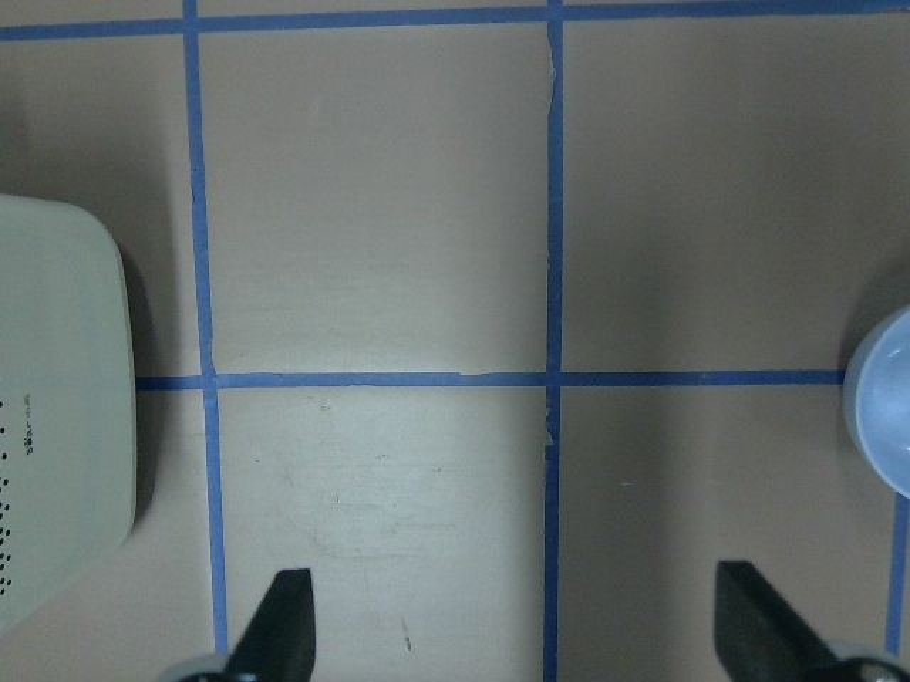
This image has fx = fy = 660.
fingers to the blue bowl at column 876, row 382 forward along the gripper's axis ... 281mm
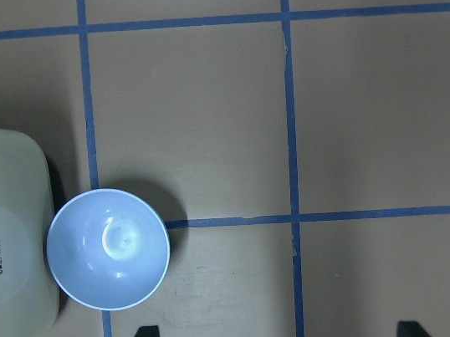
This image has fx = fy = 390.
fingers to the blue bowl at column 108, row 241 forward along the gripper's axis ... 308mm
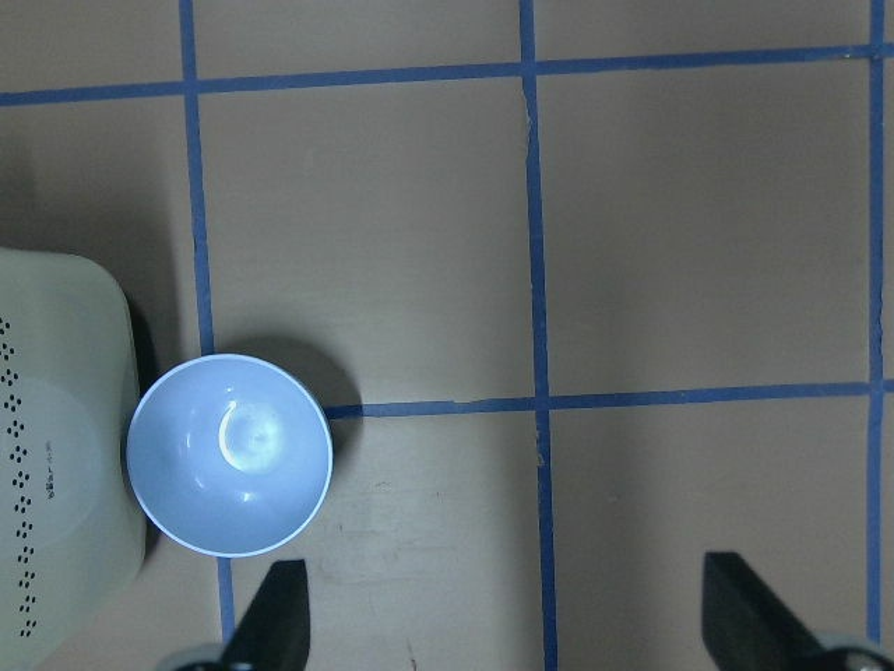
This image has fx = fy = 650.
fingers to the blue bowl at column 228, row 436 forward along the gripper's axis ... 307mm
